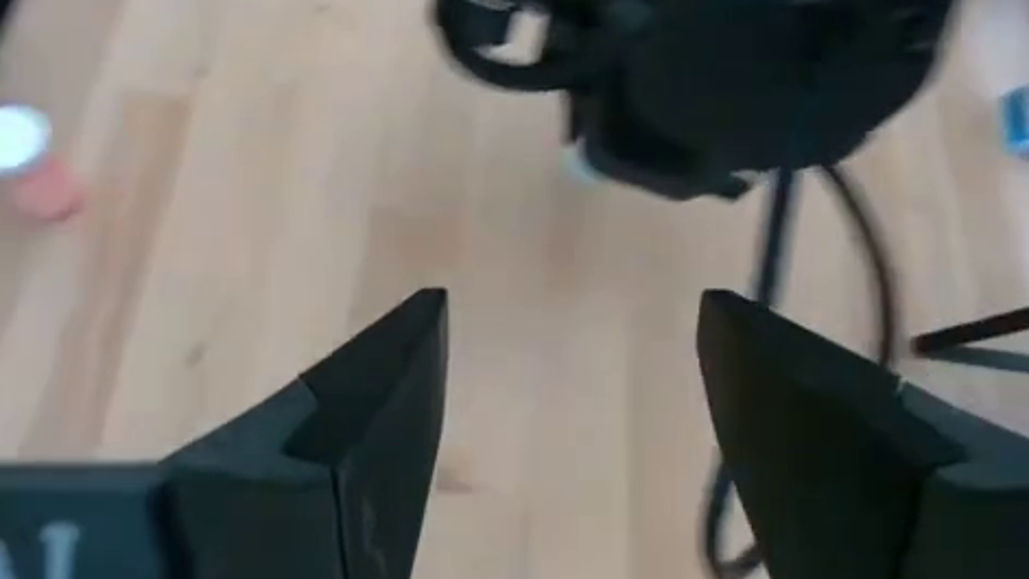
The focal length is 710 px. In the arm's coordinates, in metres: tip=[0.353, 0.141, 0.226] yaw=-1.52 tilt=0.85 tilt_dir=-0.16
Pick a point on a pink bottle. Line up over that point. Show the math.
Pink bottle: at (5, 136)
Going straight down, the gripper lands at: (408, 478)
Offset right in the picture ~ -0.170 m
Offset up in the picture ~ 0.110 m
Picture right, in the arm's axes = (cos(yaw), sin(yaw)) = (cos(-1.52), sin(-1.52)) = (0.051, -0.999)
Picture up, in the arm's axes = (-sin(yaw), cos(yaw)) = (0.999, 0.051)
Move = offset right * picture right + offset up * picture up = -0.170 * (0.051, -0.999) + 0.110 * (0.999, 0.051) = (0.101, 0.175) m
Goal = tip + move = (0.353, 0.141) + (0.101, 0.175) = (0.454, 0.316) m
Distance to move = sqrt(0.101**2 + 0.175**2) = 0.202 m
Already lined up (within 0.02 m)? 0.202 >= 0.02, so no
